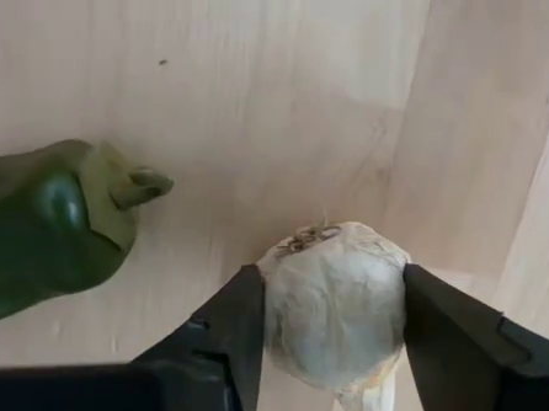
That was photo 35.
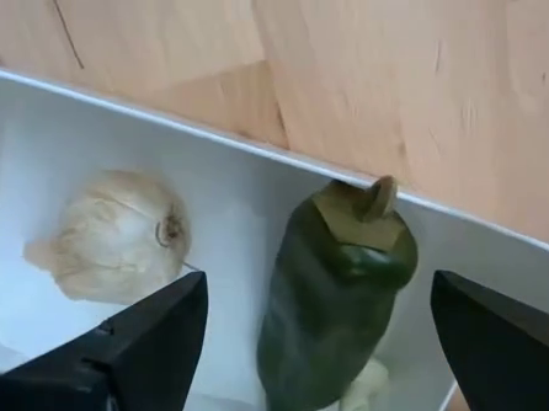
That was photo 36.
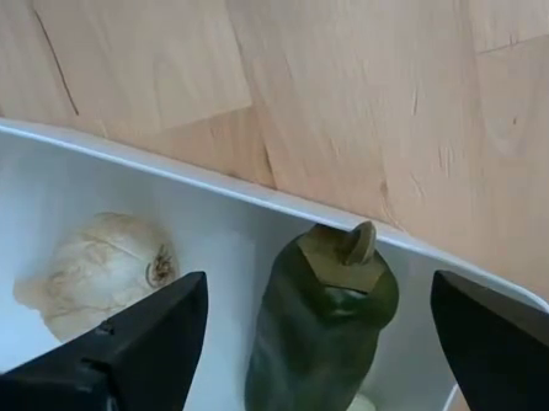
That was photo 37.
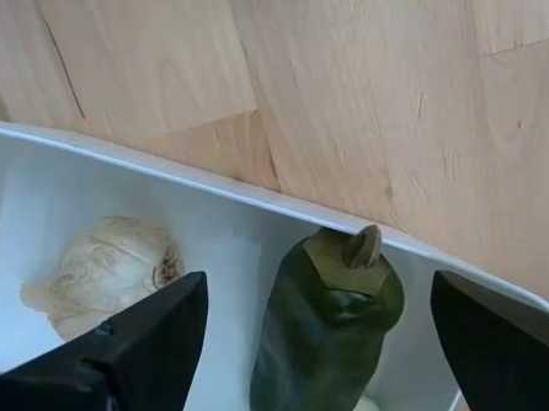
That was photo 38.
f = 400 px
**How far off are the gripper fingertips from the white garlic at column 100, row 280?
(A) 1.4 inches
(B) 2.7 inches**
B

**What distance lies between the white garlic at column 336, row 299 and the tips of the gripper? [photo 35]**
0.7 inches

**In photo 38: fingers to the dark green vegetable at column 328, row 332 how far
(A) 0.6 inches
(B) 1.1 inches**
A

